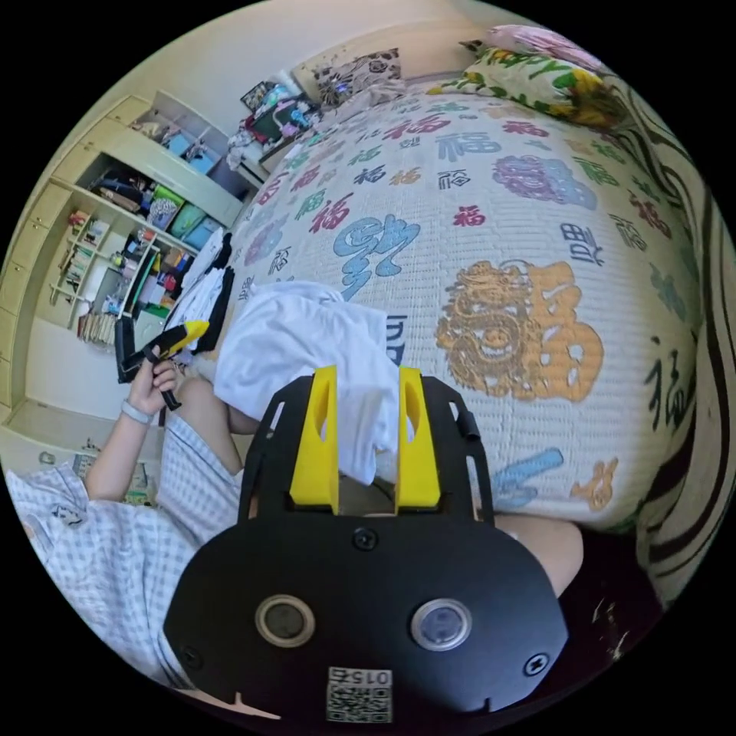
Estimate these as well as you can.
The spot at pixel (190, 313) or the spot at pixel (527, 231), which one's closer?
The spot at pixel (527, 231).

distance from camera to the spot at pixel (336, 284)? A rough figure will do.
344 millimetres.

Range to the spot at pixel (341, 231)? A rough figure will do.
374 millimetres.

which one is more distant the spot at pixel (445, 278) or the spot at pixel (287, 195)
The spot at pixel (287, 195).

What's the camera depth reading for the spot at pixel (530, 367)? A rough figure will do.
192 millimetres.

